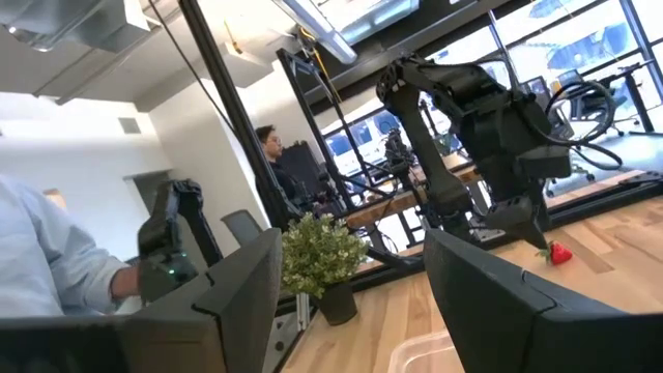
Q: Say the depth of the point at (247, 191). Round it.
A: 395 cm
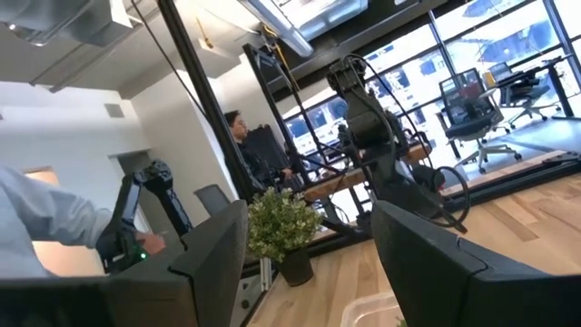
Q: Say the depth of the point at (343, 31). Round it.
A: 428 cm
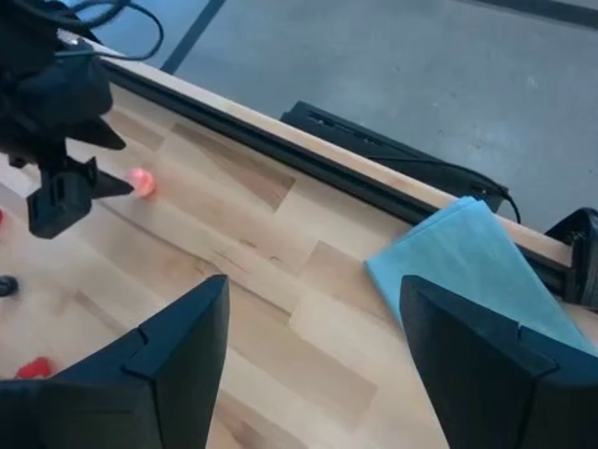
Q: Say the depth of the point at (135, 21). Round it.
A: 183 cm
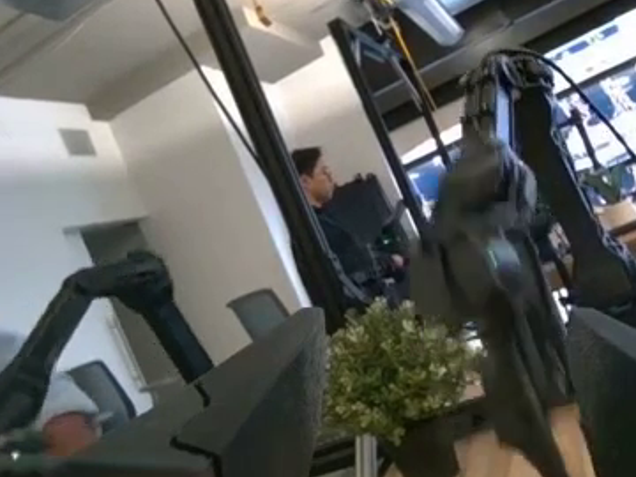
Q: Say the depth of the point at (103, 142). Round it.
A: 455 cm
